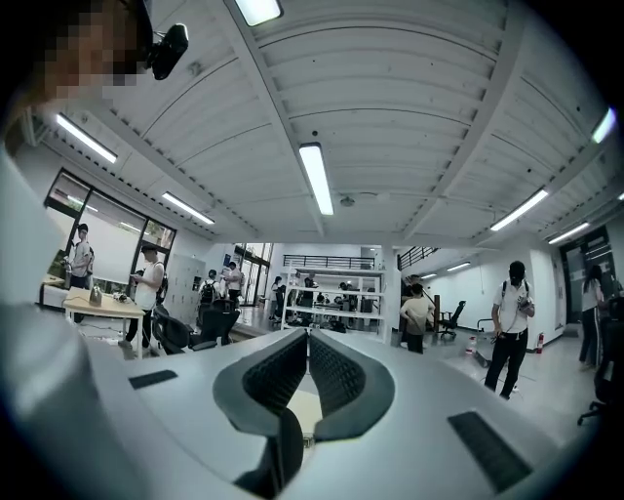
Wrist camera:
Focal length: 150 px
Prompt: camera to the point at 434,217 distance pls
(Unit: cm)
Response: About 241.8cm from the camera.

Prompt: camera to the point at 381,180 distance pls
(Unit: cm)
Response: About 188.4cm from the camera.

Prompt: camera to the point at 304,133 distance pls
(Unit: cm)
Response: About 136.3cm from the camera.

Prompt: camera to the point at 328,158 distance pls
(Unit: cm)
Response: About 168.0cm from the camera.

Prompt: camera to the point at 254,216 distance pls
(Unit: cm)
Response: About 337.9cm from the camera.

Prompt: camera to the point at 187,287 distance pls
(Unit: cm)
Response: About 363.3cm from the camera.

